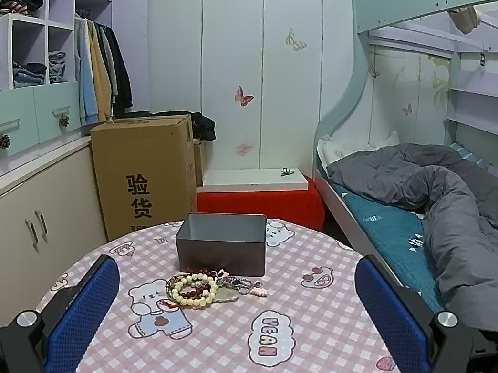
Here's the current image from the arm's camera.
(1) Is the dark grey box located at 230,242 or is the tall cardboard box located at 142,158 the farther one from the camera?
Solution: tall cardboard box
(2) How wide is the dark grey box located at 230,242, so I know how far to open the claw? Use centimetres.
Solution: 14.0
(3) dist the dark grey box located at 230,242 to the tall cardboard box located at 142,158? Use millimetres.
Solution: 936
